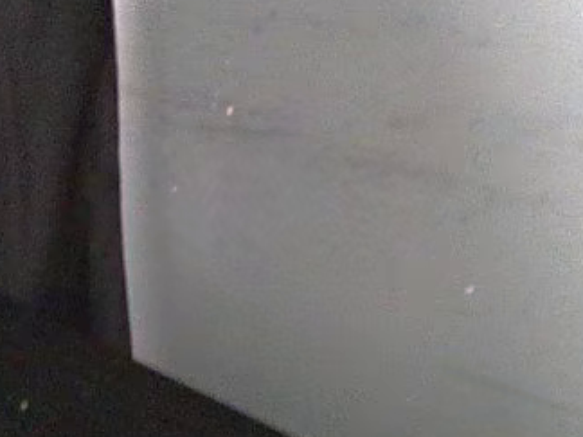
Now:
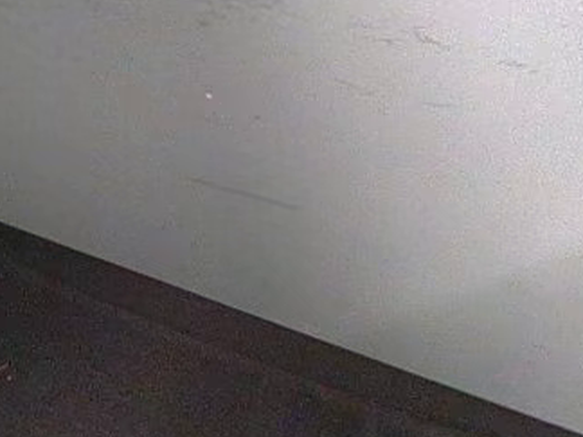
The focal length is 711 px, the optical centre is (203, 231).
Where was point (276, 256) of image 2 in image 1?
out of view
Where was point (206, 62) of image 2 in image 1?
[467, 257]
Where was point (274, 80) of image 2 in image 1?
[543, 277]
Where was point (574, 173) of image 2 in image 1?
out of view
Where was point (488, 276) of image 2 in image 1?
out of view
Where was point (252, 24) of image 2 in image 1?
[518, 222]
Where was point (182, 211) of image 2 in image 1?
[440, 402]
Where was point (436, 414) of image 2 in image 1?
out of view
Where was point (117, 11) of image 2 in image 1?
[376, 207]
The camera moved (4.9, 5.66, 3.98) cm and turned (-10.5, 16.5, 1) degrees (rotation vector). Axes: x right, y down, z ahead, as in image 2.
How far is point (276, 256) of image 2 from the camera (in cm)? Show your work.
Same point in image 1: out of view, so can't triangulate
Depth by eye ~ 74.5 cm
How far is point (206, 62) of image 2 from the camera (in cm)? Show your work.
Same point in image 1: (467, 257)
Lens distortion: small
Corrected for the turn = (467, 257) rotated by (10.5, -16.5, -1) degrees = (251, 125)
Disparity in y = 125 - 62 = 63 px
Pixels from centre = 125 - 231 = -106 px
Depth = (focal length * move down - pixels from centre * move ahead) / disparity = (711 * 5.66 - (-106) * 3.98) / 63 = (4024.26 - (-421.88)) / 63 = 4446.14 / 63 = 70.6 cm
